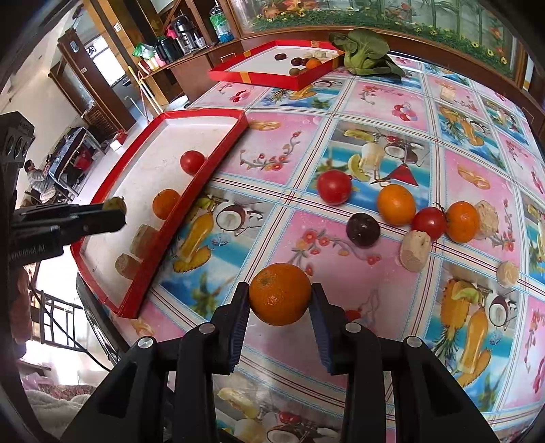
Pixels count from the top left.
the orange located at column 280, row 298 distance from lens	0.10 m
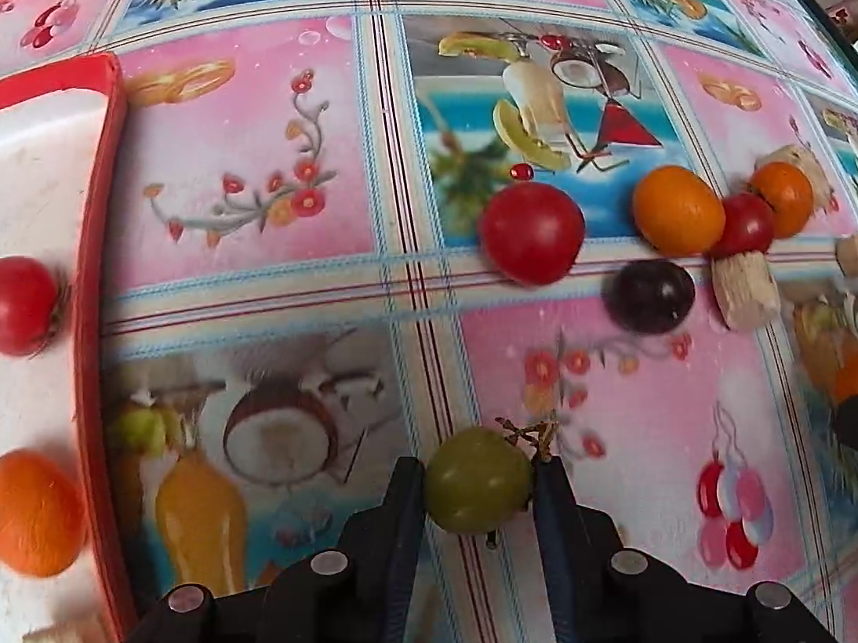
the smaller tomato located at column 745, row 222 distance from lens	0.16 m
